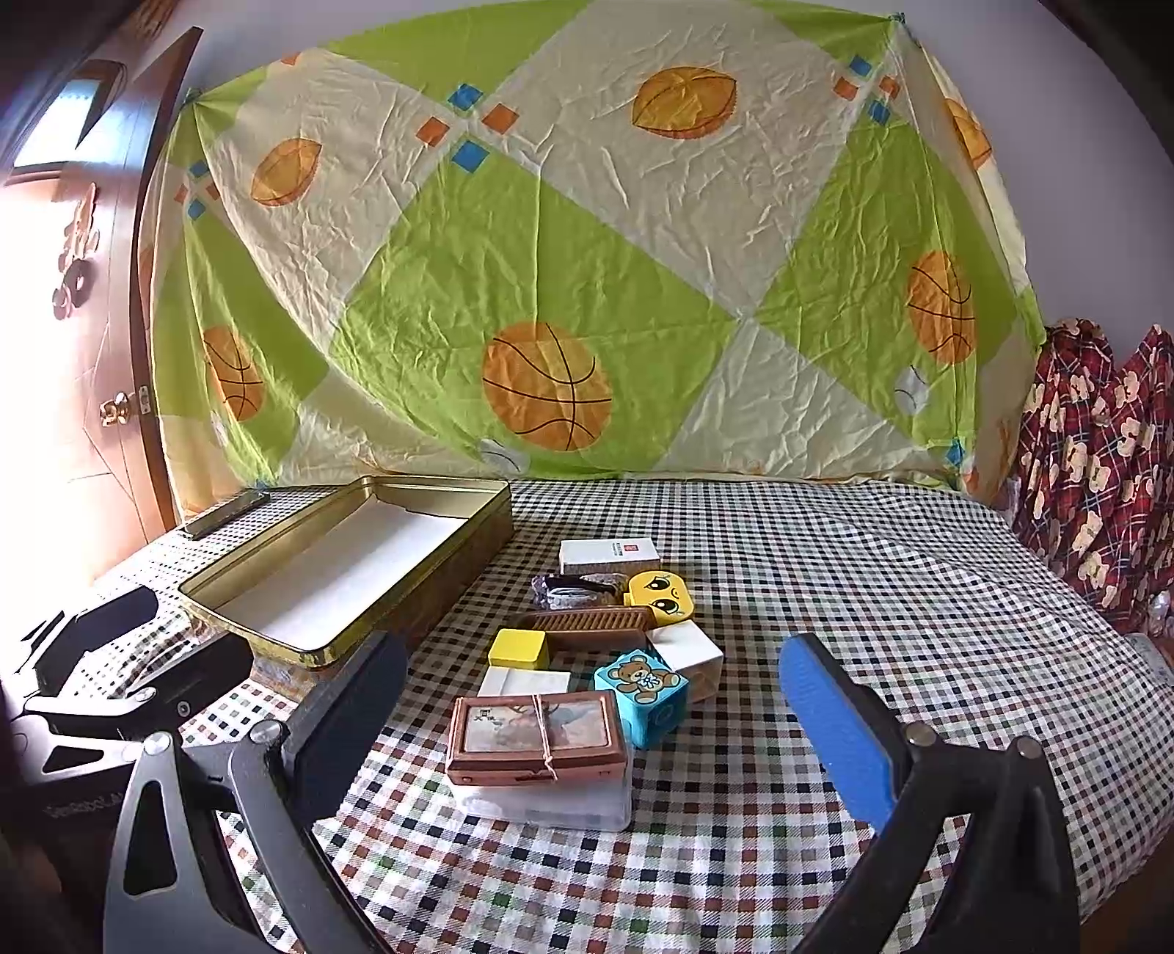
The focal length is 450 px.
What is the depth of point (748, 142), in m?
0.390
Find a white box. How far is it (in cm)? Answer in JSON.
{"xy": [608, 553], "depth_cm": 35.2}
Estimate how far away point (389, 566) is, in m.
0.376
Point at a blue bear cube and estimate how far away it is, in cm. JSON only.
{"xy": [646, 694], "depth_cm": 20.2}
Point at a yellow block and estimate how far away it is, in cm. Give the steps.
Position in the image: (519, 649)
Opposite edges: (490, 647), (548, 651)
Size in the image = sqrt((548 - 490)**2 + (651 - 647)**2) = 58 px
Actual size ~ 3.4 cm
Depth = focal length * actual size / size in the image = 450 * 3.4 / 58 = 26.4 cm
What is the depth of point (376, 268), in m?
0.465
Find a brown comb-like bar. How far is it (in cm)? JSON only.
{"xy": [587, 624], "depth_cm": 26.3}
